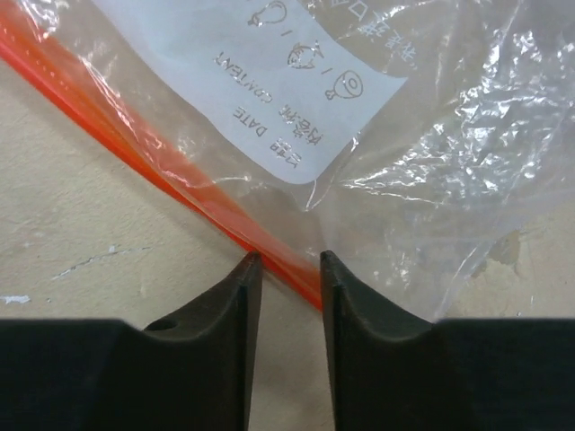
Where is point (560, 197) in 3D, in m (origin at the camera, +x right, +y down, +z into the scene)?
(0.167, -0.014, 0.218)

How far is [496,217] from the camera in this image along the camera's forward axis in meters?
0.202

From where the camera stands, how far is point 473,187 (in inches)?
7.63

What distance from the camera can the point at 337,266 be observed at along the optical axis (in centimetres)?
12.1

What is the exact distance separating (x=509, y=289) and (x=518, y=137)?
0.296ft

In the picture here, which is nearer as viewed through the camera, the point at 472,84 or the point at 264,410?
the point at 264,410

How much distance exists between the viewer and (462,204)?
0.631 ft

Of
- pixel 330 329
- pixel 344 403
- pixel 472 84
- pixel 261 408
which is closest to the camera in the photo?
pixel 344 403

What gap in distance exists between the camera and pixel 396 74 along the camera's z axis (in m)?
0.170

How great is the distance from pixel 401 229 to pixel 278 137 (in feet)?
0.260

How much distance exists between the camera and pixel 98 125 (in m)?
0.129

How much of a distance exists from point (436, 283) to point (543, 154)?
0.344ft

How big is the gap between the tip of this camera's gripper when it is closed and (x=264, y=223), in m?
0.019

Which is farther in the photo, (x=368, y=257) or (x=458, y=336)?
(x=368, y=257)

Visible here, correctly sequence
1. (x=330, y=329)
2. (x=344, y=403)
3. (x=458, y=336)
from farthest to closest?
(x=330, y=329), (x=344, y=403), (x=458, y=336)

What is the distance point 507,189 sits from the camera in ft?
0.665

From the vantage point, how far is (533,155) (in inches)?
8.15

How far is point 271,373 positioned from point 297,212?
0.076 m

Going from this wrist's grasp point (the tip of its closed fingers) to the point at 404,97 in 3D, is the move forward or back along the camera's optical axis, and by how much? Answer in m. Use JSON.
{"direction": "forward", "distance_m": 0.023}

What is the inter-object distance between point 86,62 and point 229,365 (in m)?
0.121

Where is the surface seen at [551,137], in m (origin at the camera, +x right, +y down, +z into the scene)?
(0.156, -0.050, 0.211)

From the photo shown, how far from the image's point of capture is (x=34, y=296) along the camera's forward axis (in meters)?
0.129

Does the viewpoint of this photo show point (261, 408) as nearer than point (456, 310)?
Yes

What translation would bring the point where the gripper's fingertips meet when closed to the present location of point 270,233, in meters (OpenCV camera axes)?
(-0.009, -0.010, 0.007)

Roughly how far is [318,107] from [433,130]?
67 millimetres

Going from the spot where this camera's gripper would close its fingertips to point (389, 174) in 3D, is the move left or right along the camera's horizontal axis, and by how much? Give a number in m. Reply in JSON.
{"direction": "right", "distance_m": 0.049}

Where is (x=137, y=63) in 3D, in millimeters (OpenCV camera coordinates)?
(-59, -59, 132)
